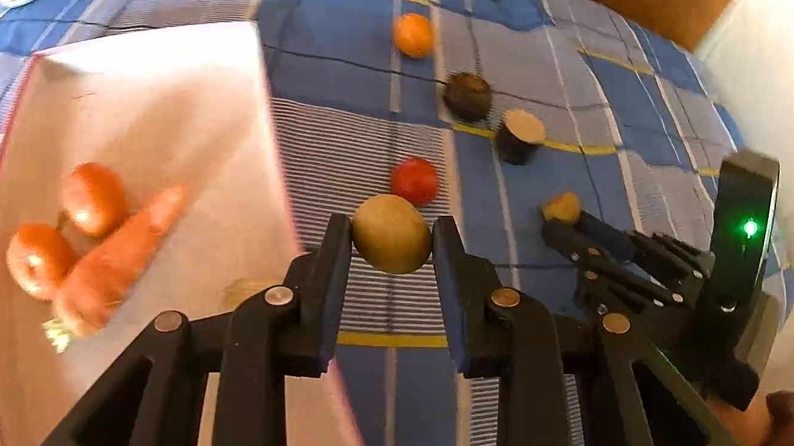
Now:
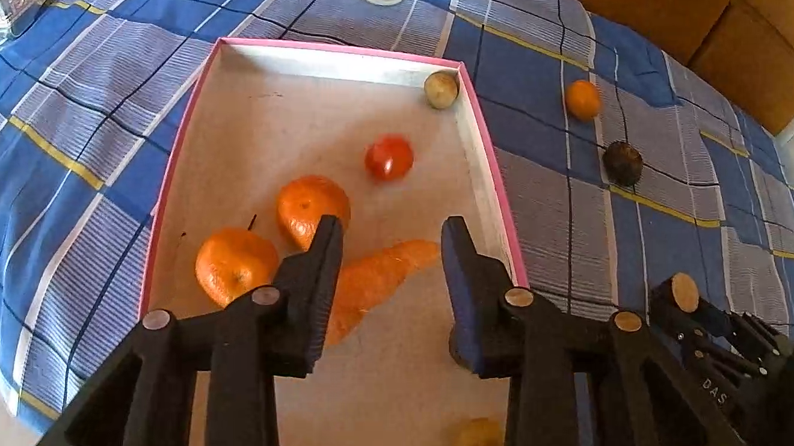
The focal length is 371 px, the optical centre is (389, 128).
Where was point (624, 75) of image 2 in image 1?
[479, 3]
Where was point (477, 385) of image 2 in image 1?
hidden
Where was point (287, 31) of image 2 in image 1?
[107, 30]
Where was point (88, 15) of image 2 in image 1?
out of view
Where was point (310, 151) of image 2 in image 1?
[110, 141]
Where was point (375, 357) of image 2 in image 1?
hidden
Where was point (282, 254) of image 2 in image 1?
[85, 244]
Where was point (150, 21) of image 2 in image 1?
[1, 50]
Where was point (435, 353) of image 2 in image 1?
hidden
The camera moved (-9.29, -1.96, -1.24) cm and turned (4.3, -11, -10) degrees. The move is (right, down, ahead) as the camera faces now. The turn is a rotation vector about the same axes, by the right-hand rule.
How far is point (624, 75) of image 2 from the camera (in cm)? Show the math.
Same point in image 1: (479, 3)
Lens distortion: too large to triangulate
Estimated depth ≈ 38.6 cm
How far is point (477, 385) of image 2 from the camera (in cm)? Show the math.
Same point in image 1: hidden, so can't triangulate
Estimated depth ≈ 16.0 cm
